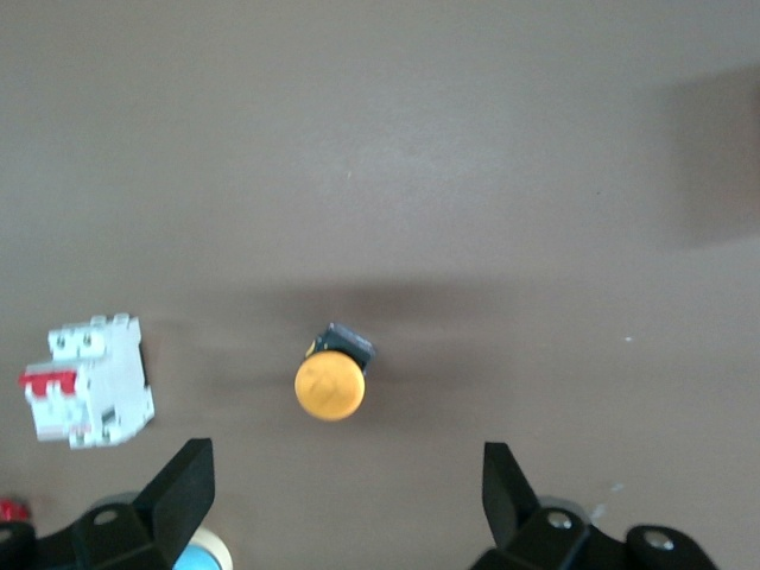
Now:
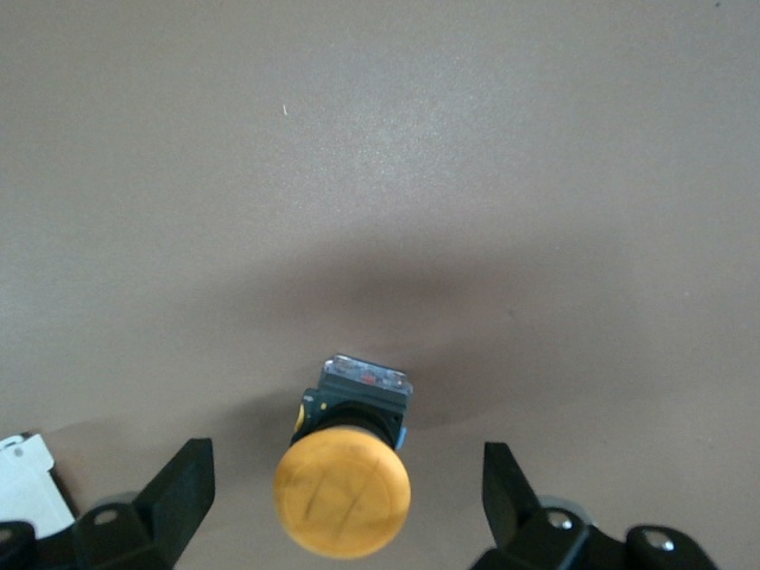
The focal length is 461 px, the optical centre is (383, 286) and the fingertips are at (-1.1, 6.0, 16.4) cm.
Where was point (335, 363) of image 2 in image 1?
[335, 326]
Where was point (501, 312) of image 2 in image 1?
[438, 326]
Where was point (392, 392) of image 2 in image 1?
[364, 351]
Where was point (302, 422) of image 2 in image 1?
[313, 349]
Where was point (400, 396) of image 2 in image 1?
[367, 354]
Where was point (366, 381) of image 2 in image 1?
[351, 341]
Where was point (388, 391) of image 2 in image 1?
[362, 350]
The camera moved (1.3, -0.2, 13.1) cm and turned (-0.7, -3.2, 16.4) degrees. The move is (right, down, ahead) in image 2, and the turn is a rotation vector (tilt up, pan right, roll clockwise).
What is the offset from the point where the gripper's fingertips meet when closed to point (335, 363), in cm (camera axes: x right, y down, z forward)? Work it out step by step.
Match in image 1: (335, 326)
Lens distortion: small
Corrected for the turn = (335, 326) rotated by (0.7, 3.2, -16.4) degrees = (373, 328)
Parallax in x = 373 - 335 = 38 px
Pixels from centre = 373 - 383 = -10 px
Depth = (focal length · move right - pixels from centre · move ahead) / parallax = (461 · 1.3 - (-10) · 13.1) / 38 = (599.3 - (-131)) / 38 = 730.3 / 38 = 19.2 cm
Right of the camera = (x - centre x) · depth / focal length = (335 - 383) · 19.2 / 461 = -2.0 cm
Down from the camera = (y - centre y) · depth / focal length = (363 - 286) · 19.2 / 461 = 3.2 cm
Offset = (right, down, depth) - fingertips = (-2.0, 3.2, 19.2) - (-1.1, 6.0, 16.4) = (-0.9, -2.8, 2.8) cm
Is that point where the fingertips would close? no
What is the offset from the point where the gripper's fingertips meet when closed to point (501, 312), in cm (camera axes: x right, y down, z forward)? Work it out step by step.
Match in image 1: (438, 326)
Lens distortion: small
Corrected for the turn = (438, 326) rotated by (0.7, 3.2, -16.4) degrees = (472, 300)
Parallax in x = 472 - 501 = -29 px
Pixels from centre = 472 - 383 = 89 px
Depth = (focal length · move right - pixels from centre · move ahead) / parallax = (461 · 1.3 - 89 · 13.1) / (-29) = (599.3 - 1165.9) / (-29) = -566.6 / (-29) = 19.5 cm
Right of the camera = (x - centre x) · depth / focal length = (501 - 383) · 19.5 / 461 = 5.0 cm
Down from the camera = (y - centre y) · depth / focal length = (312 - 286) · 19.5 / 461 = 1.1 cm
Offset = (right, down, depth) - fingertips = (5.0, 1.1, 19.5) - (-1.1, 6.0, 16.4) = (6.1, -4.9, 3.1) cm
Is that point where the fingertips would close? no
